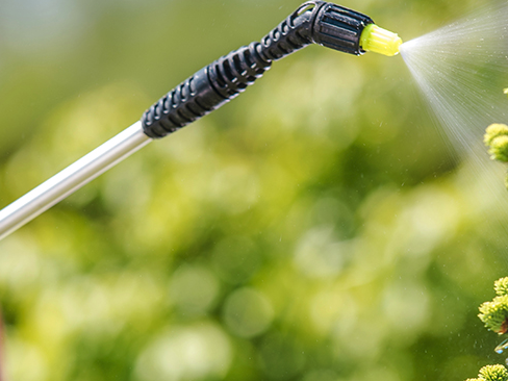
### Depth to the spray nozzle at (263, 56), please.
The depth is 16.7 in.

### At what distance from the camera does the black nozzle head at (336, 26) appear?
Roughly 15.7 in.

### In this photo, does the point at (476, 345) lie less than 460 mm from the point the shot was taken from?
no

